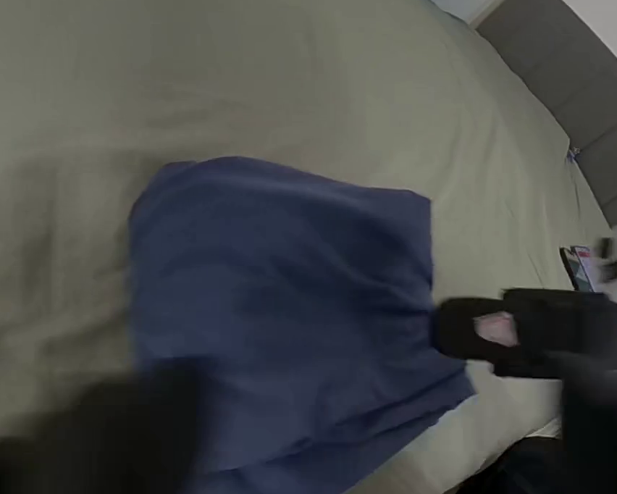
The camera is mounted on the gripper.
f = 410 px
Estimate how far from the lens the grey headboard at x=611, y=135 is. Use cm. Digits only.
81.4

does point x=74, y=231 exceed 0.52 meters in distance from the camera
No.

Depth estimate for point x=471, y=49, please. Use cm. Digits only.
95.0

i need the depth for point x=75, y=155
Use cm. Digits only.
22.6

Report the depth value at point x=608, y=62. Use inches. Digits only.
32.2

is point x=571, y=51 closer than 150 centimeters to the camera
Yes.

